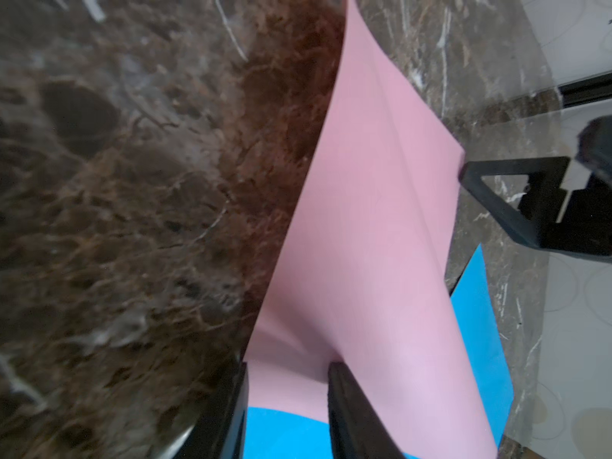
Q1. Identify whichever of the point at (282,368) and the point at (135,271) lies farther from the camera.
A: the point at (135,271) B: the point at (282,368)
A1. B

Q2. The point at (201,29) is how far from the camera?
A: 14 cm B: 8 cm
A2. B

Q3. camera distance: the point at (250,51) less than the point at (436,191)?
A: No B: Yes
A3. B

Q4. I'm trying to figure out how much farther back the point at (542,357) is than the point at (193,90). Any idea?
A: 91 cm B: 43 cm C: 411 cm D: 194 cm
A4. B

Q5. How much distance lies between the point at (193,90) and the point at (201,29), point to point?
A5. 2 cm

